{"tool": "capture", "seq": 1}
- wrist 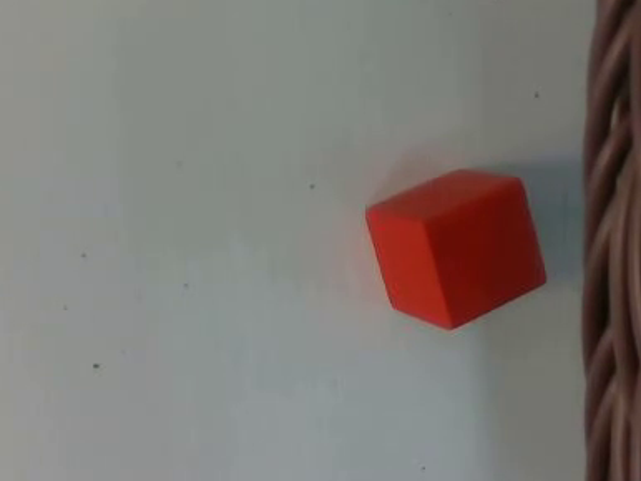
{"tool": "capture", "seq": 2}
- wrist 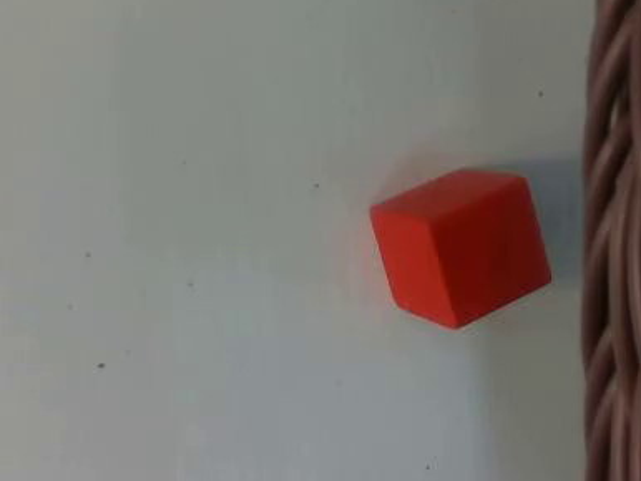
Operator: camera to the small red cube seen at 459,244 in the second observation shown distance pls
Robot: 23.5 cm
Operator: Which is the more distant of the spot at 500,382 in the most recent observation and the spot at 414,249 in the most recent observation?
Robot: the spot at 500,382 in the most recent observation
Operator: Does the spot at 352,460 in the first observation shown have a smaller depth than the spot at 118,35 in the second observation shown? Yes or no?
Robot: no
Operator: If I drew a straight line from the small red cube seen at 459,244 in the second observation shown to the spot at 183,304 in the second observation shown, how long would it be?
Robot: 6.6 cm
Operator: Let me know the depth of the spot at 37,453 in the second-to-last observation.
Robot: 23.0 cm
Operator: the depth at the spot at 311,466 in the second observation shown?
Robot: 25.8 cm
